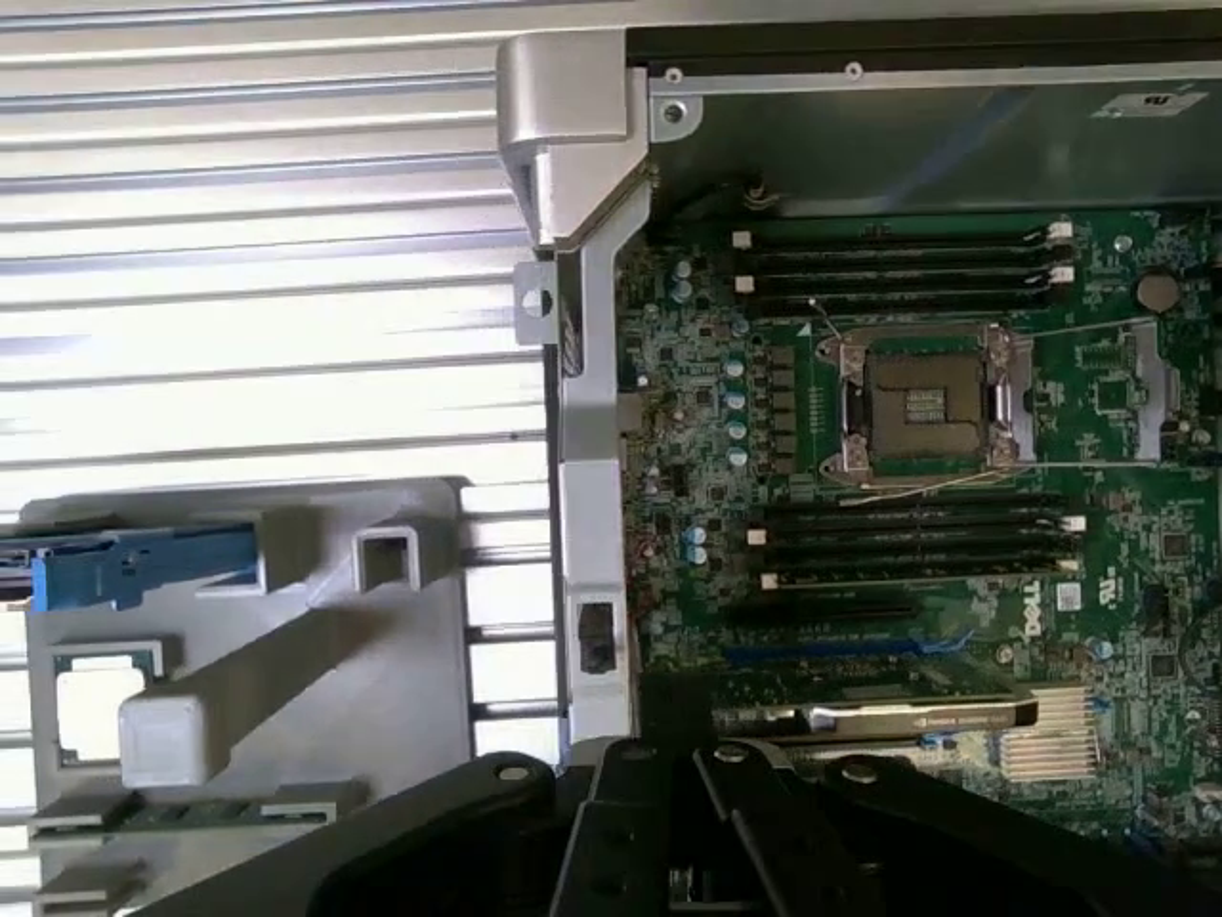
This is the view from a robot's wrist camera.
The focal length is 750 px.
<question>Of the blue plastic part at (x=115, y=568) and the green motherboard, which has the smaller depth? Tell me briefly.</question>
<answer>That would be the blue plastic part.</answer>
